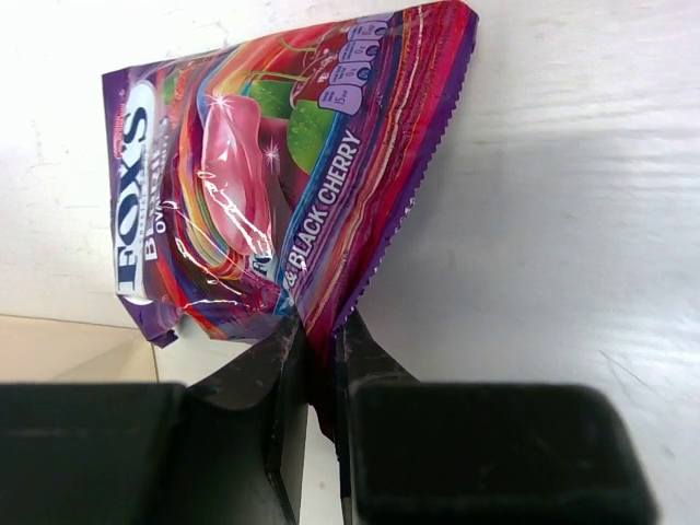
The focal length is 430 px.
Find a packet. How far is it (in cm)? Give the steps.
Pixel: (270, 155)
Opposite edges: (288, 31), (308, 338)
Apparent size = √((308 − 288)² + (338 − 31)²) = 308 px
Actual size ≈ 9.6 cm
Depth = focal length × actual size / apparent size = 430 × 9.6 / 308 = 13.4 cm
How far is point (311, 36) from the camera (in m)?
0.131
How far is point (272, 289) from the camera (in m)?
0.136
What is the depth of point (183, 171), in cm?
15.1
